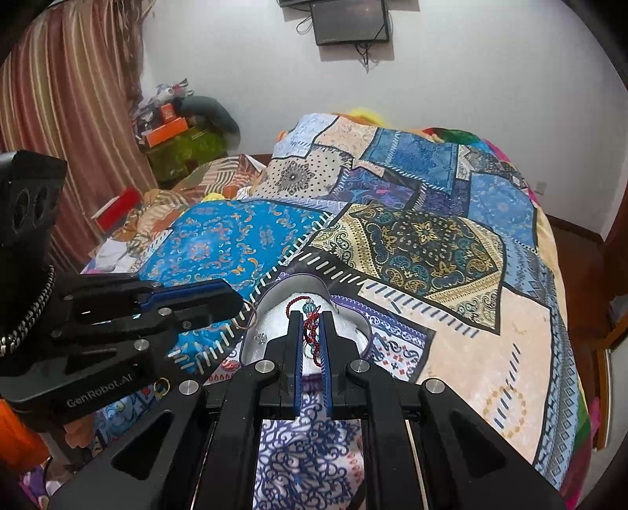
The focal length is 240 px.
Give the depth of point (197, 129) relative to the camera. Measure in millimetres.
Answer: Roughly 1323 mm from the viewpoint.
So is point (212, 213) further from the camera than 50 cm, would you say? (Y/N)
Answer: N
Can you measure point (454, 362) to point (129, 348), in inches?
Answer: Close to 9.2 in.
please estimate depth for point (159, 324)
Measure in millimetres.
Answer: 95 mm.
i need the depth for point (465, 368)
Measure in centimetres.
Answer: 16.7 cm from the camera.
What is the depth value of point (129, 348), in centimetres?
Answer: Roughly 7.3 cm from the viewpoint.
